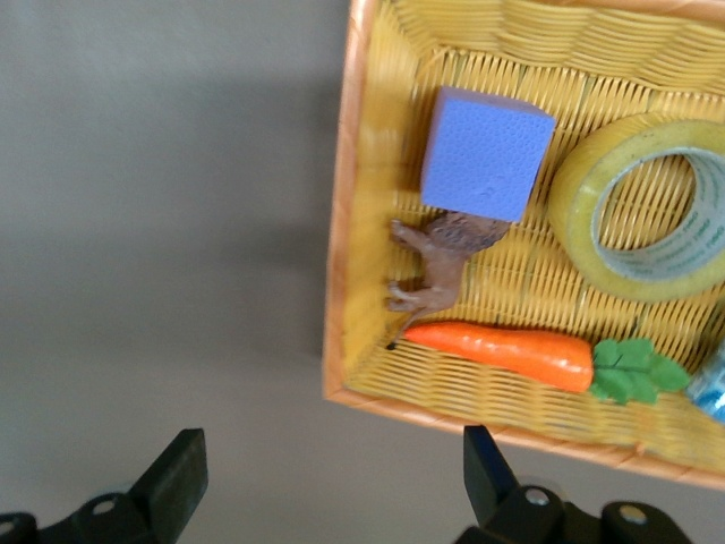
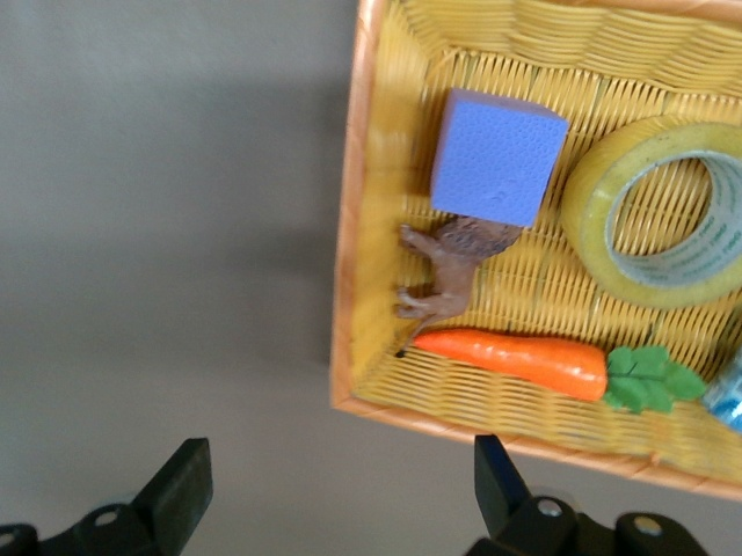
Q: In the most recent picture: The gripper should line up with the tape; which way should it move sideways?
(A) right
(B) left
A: (A)
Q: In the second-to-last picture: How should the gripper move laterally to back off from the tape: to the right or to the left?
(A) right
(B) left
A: (B)
